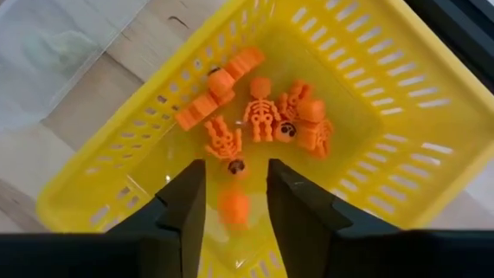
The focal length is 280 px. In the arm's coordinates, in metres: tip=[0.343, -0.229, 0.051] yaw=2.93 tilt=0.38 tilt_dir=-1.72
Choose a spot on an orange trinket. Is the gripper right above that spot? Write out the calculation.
Orange trinket: pixel (234, 207)
Where the gripper would land: (237, 166)
Gap right in the image ~ -0.001 m
Gap up in the image ~ -0.023 m
Image right, in the arm's axes = (cos(yaw), sin(yaw)) = (cos(2.93), sin(2.93)) = (-0.978, 0.210)
Image up, in the arm's axes = (-sin(yaw), cos(yaw)) = (-0.210, -0.978)
Move = gap right * image right + gap up * image up = -0.001 * (-0.978, 0.210) + (-0.023) * (-0.210, -0.978) = (0.006, 0.022) m
Target = tip + move = (0.343, -0.229) + (0.006, 0.022) = (0.349, -0.207) m
Length of the move = sqrt(0.006**2 + 0.022**2) = 0.023 m
Lined up (within 0.02 m)? 0.023 >= 0.02, so no
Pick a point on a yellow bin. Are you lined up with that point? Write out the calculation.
Yellow bin: pixel (390, 104)
Where the gripper would land: (237, 166)
Gap right in the image ~ 0.080 m
Gap up in the image ~ 0.033 m
Image right, in the arm's axes = (cos(yaw), sin(yaw)) = (cos(2.93), sin(2.93)) = (-0.978, 0.210)
Image up, in the arm's axes = (-sin(yaw), cos(yaw)) = (-0.210, -0.978)
Move = gap right * image right + gap up * image up = 0.080 * (-0.978, 0.210) + 0.033 * (-0.210, -0.978) = (-0.085, -0.015) m
Target = tip + move = (0.343, -0.229) + (-0.085, -0.015) = (0.258, -0.244) m
Length of the move = sqrt((-0.085)**2 + (-0.015)**2) = 0.086 m
Lined up (within 0.02 m)? 0.086 >= 0.02, so no
